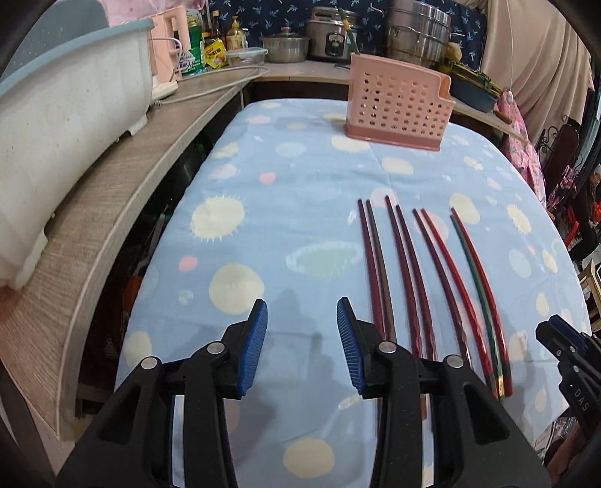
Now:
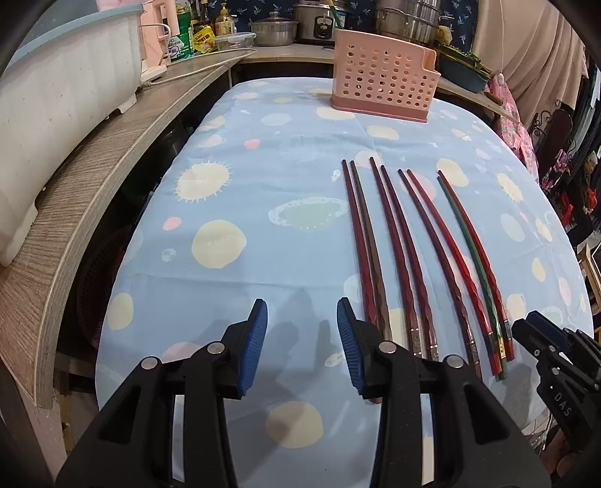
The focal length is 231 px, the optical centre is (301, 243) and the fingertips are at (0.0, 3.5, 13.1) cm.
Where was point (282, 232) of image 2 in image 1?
[299, 279]
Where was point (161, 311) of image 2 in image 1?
[181, 353]
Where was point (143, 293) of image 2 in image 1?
[161, 334]
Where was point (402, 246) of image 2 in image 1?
[414, 291]
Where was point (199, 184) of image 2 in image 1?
[214, 221]
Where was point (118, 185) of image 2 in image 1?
[132, 222]
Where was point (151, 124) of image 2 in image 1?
[163, 155]
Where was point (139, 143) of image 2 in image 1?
[151, 177]
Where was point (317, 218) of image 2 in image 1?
[334, 265]
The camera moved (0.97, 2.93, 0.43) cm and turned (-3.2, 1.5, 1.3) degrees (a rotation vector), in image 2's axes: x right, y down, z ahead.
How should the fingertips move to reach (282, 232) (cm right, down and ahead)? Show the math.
In image 1: (299, 279)
Lens distortion: small
Without the rotation = (299, 279) rotated by (3.2, -1.5, -1.3) degrees = (294, 266)
Parallax in y = 266 − 232 = 34 px
Pixels from centre = 266 − 243 = 23 px
Depth = (focal length × move down − pixels from centre × move ahead) / parallax = (231 × 2.93 − 23 × 0.43) / 34 = (676.83 − 9.89) / 34 = 666.94 / 34 = 19.6 cm
Right of the camera = (x − centre x) × depth / focal length = (282 − 301) × 19.6 / 231 = -1.6 cm
Down from the camera = (y − centre y) × depth / focal length = (232 − 243) × 19.6 / 231 = -0.9 cm
From the fingertips = (right, down, depth) − fingertips = (-1.6, -0.9, 19.6) − (0.0, 3.5, 13.1) = (-1.6, -4.4, 6.5) cm
Between the fingers? no
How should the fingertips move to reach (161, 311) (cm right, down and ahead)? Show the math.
In image 1: (181, 353)
Lens distortion: too large to triangulate
Depth by eye ≈ 15.0 cm
Right of the camera ≈ -10.8 cm
Down from the camera ≈ 5.3 cm
From the fingertips = (right, down, depth) − fingertips = (-10.8, 5.3, 15.0) − (0.0, 3.5, 13.1) = (-10.8, 1.8, 1.9) cm
Between the fingers? no
